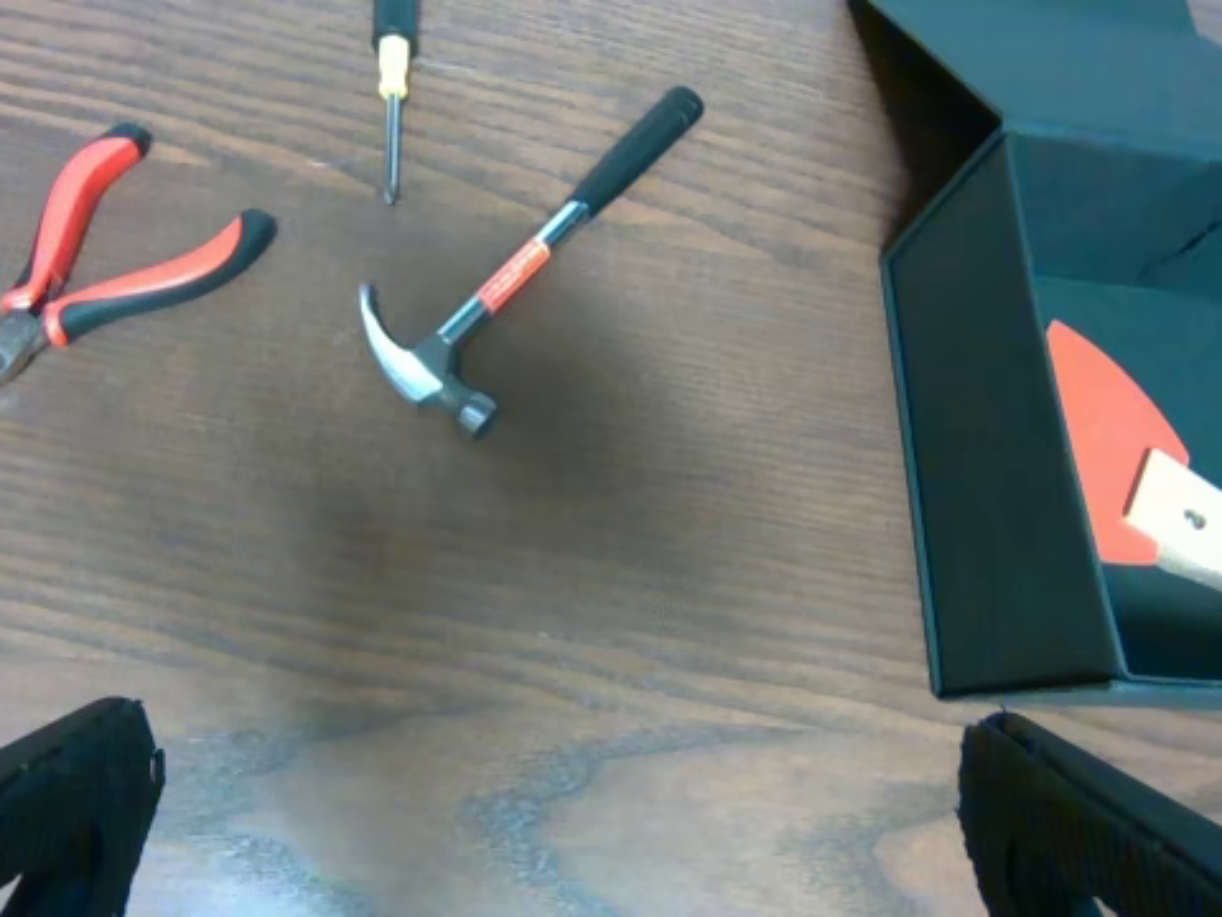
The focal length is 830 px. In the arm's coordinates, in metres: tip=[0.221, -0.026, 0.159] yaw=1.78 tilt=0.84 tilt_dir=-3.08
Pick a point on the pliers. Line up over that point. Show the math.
Pliers: at (44, 319)
Going straight down, the gripper lands at: (463, 767)
Gap right in the image: about -0.145 m
Gap up in the image: about 0.135 m
Image right, in the arm's axes = (cos(yaw), sin(yaw)) = (cos(1.78), sin(1.78)) = (-0.208, 0.978)
Image up, in the arm's axes = (-sin(yaw), cos(yaw)) = (-0.978, -0.208)
Move = gap right * image right + gap up * image up = -0.145 * (-0.208, 0.978) + 0.135 * (-0.978, -0.208) = (-0.102, -0.170) m
Target = tip + move = (0.221, -0.026) + (-0.102, -0.170) = (0.119, -0.196) m
Length of the move = sqrt((-0.102)^2 + (-0.170)^2) = 0.198 m
Lined up to begin with (within 0.02 m)? 0.198 >= 0.02, so no
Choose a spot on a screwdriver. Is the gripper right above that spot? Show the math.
Screwdriver: at (390, 64)
Going straight down, the gripper lands at: (463, 767)
Gap right in the image: about -0.045 m
Gap up in the image: about 0.260 m
Image right, in the arm's axes = (cos(yaw), sin(yaw)) = (cos(1.78), sin(1.78)) = (-0.208, 0.978)
Image up, in the arm's axes = (-sin(yaw), cos(yaw)) = (-0.978, -0.208)
Move = gap right * image right + gap up * image up = -0.045 * (-0.208, 0.978) + 0.260 * (-0.978, -0.208) = (-0.245, -0.098) m
Target = tip + move = (0.221, -0.026) + (-0.245, -0.098) = (-0.024, -0.124) m
Length of the move = sqrt((-0.245)^2 + (-0.098)^2) = 0.264 m
Lined up (within 0.02 m)? 0.264 >= 0.02, so no
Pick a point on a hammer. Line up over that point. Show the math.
Hammer: at (418, 368)
Going straight down, the gripper lands at: (463, 767)
Gap right in the image: about -0.023 m
Gap up in the image: about 0.128 m
Image right, in the arm's axes = (cos(yaw), sin(yaw)) = (cos(1.78), sin(1.78)) = (-0.208, 0.978)
Image up, in the arm's axes = (-sin(yaw), cos(yaw)) = (-0.978, -0.208)
Move = gap right * image right + gap up * image up = -0.023 * (-0.208, 0.978) + 0.128 * (-0.978, -0.208) = (-0.120, -0.049) m
Target = tip + move = (0.221, -0.026) + (-0.120, -0.049) = (0.101, -0.075) m
Length of the move = sqrt((-0.120)^2 + (-0.049)^2) = 0.130 m
Lined up to begin with (within 0.02 m)? 0.130 >= 0.02, so no
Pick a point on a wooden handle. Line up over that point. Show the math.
Wooden handle: at (1215, 548)
Going straight down, the gripper lands at: (463, 767)
Gap right in the image: about 0.272 m
Gap up in the image: about 0.079 m
Image right, in the arm's axes = (cos(yaw), sin(yaw)) = (cos(1.78), sin(1.78)) = (-0.208, 0.978)
Image up, in the arm's axes = (-sin(yaw), cos(yaw)) = (-0.978, -0.208)
Move = gap right * image right + gap up * image up = 0.272 * (-0.208, 0.978) + 0.079 * (-0.978, -0.208) = (-0.134, 0.250) m
Target = tip + move = (0.221, -0.026) + (-0.134, 0.250) = (0.087, 0.224) m
Length of the move = sqrt((-0.134)^2 + 0.250^2) = 0.284 m
Lined up to begin with (within 0.02 m)? 0.284 >= 0.02, so no
